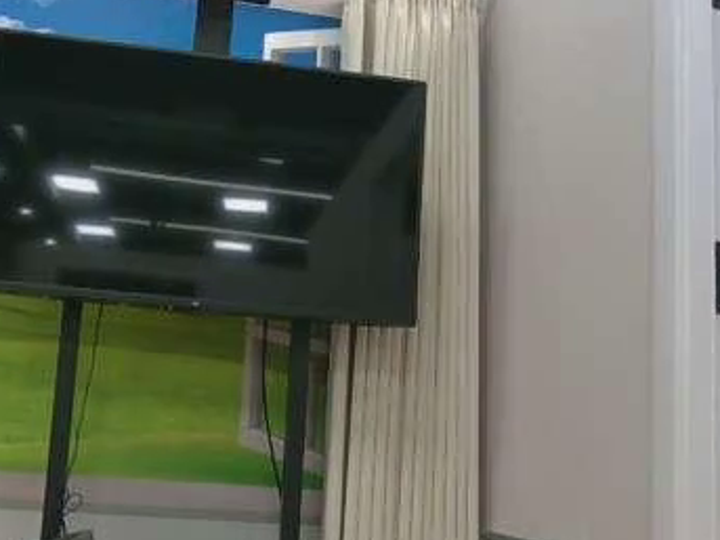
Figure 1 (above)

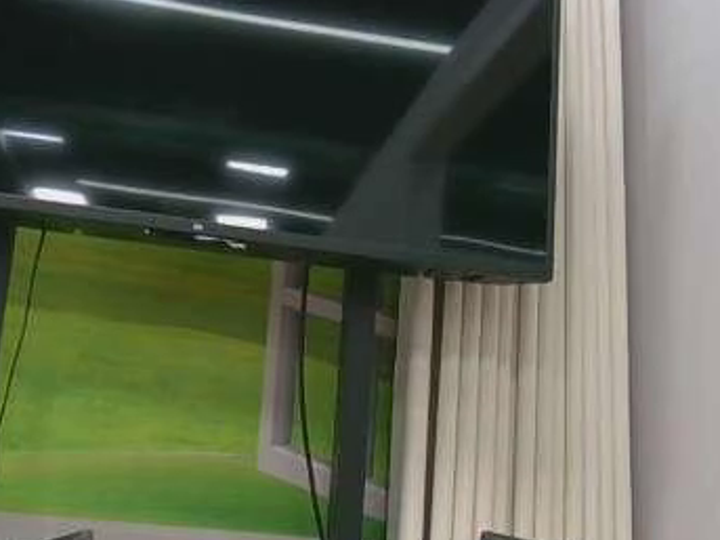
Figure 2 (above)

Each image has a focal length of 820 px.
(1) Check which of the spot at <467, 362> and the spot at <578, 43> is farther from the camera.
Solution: the spot at <578, 43>
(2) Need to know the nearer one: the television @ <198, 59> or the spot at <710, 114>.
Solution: the television @ <198, 59>
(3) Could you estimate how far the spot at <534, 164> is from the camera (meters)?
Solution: 1.18m
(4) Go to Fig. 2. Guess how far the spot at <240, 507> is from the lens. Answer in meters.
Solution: 1.18m
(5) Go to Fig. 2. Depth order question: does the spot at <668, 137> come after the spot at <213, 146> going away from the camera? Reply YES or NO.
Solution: YES
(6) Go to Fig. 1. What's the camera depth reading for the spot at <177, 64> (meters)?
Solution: 1.76m
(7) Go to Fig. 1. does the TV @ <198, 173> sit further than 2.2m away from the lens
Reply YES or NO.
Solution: NO
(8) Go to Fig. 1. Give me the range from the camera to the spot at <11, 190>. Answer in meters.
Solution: 1.61m
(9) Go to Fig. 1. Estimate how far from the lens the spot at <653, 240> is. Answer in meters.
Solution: 1.47m
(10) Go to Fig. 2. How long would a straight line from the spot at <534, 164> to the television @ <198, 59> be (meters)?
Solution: 0.47m
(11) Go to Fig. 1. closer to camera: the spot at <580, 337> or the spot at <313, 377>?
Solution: the spot at <580, 337>
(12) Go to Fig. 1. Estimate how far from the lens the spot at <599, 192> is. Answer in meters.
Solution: 1.66m
